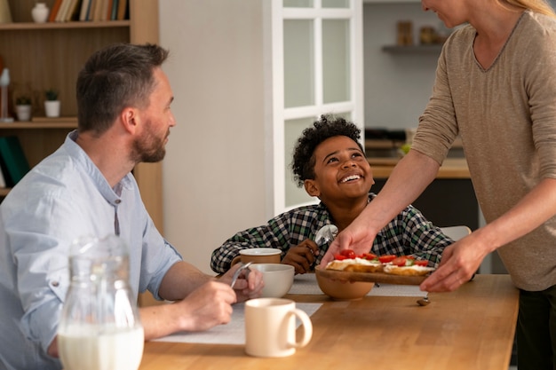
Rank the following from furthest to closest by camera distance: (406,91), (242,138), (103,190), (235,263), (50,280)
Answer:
(406,91), (242,138), (235,263), (103,190), (50,280)

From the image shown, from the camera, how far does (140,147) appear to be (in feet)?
6.06

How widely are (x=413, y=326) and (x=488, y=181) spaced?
0.55 m

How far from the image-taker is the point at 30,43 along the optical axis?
4496 mm

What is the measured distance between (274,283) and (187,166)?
2.31m

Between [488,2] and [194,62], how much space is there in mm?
2277

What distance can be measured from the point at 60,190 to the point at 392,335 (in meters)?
0.68

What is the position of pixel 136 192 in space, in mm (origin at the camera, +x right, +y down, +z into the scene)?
(-333, 17, 2018)

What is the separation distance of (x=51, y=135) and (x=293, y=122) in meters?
1.36

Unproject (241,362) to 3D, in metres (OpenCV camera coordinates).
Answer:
(-0.06, 0.30, 1.44)

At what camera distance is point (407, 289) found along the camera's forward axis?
6.61ft

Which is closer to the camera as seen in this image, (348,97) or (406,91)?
(348,97)

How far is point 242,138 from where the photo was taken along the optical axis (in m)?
4.01

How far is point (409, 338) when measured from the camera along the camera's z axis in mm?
1574

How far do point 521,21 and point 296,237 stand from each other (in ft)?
2.97

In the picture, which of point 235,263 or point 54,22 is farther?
point 54,22

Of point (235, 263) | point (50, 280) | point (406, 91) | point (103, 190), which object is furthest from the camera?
point (406, 91)

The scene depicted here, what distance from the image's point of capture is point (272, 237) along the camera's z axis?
247 centimetres

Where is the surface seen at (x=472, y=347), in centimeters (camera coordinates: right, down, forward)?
(34, 29, 151)

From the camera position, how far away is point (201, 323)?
1602 millimetres

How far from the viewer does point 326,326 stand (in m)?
1.67

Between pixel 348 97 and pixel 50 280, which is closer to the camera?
pixel 50 280

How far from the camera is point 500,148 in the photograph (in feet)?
6.56
